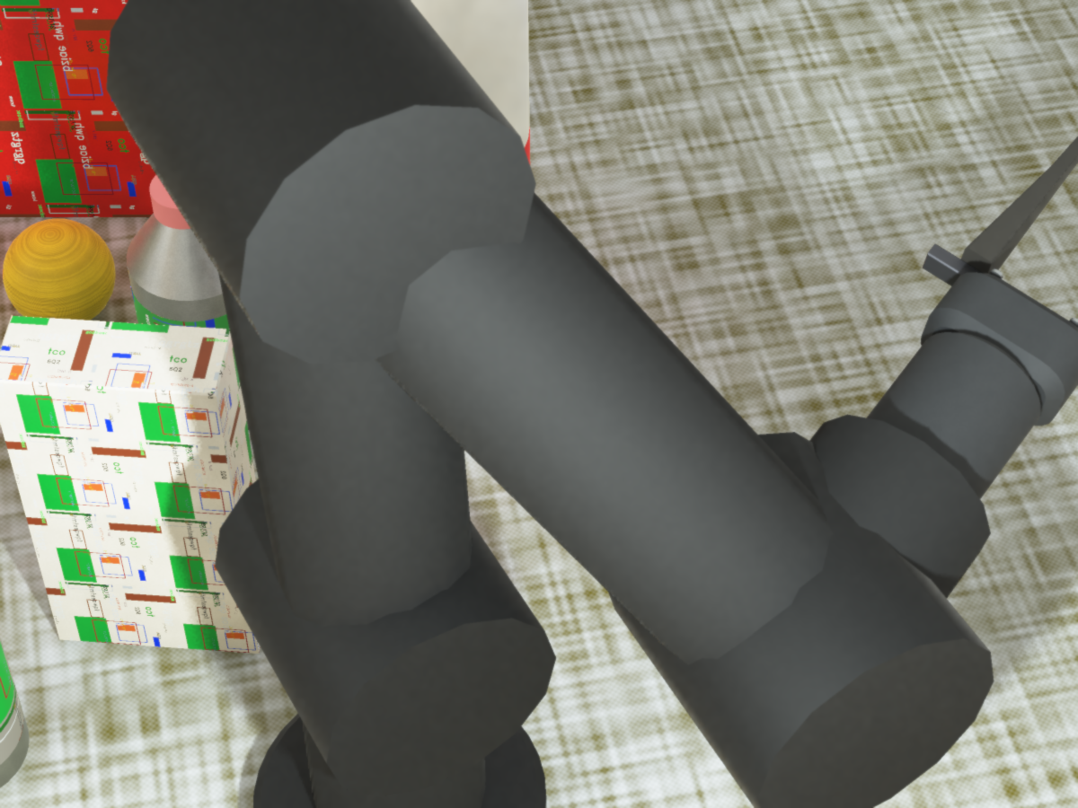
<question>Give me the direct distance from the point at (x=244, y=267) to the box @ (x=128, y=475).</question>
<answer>approx. 34.7 centimetres</answer>
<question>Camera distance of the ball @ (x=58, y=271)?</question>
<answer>approx. 115.1 centimetres</answer>
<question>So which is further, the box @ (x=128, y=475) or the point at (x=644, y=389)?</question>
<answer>the box @ (x=128, y=475)</answer>
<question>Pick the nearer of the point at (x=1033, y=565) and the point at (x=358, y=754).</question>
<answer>the point at (x=358, y=754)</answer>
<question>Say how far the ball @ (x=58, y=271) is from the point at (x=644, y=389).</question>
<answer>approx. 52.0 centimetres</answer>
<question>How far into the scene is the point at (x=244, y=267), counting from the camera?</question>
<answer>approx. 63.7 centimetres</answer>
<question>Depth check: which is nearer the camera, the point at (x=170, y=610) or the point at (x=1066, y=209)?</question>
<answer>the point at (x=170, y=610)</answer>
